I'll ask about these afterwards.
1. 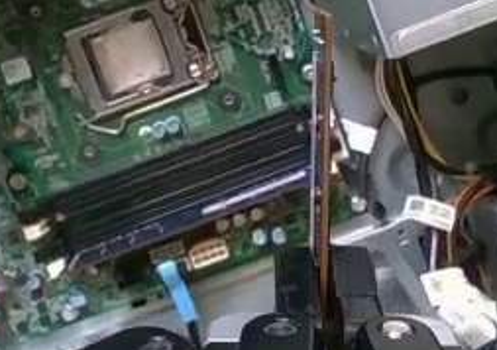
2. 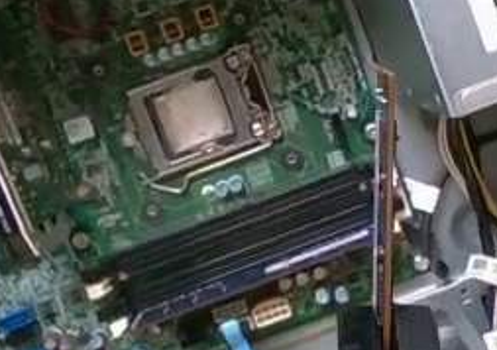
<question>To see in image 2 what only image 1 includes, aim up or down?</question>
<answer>Down</answer>
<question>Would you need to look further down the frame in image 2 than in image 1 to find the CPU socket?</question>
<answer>Yes</answer>
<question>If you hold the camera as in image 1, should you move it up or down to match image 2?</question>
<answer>Up</answer>
